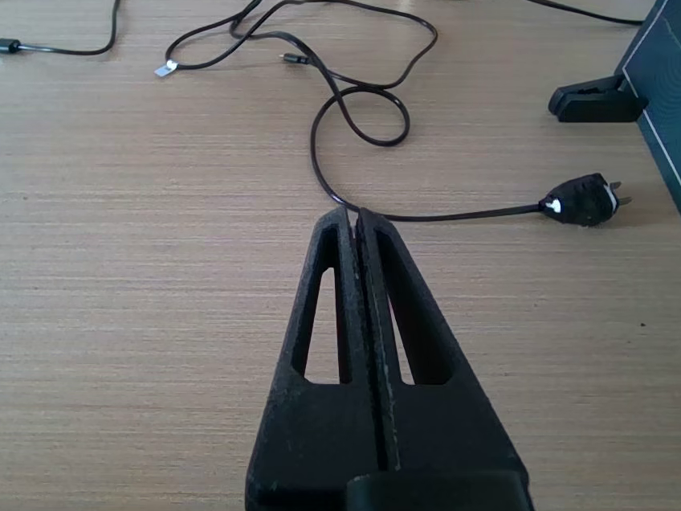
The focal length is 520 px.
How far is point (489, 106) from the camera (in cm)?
40.4
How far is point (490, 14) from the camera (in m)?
0.470
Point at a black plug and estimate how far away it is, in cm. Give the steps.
Position in the image: (581, 203)
Opposite edges: (573, 179), (595, 224)
Apparent span = sqrt((595 - 573)**2 + (224 - 179)**2) = 50 px
True span ~ 3.2 cm
Depth = focal length * true span / apparent span = 520 * 3.2 / 50 = 33.3 cm
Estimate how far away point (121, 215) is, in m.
0.343
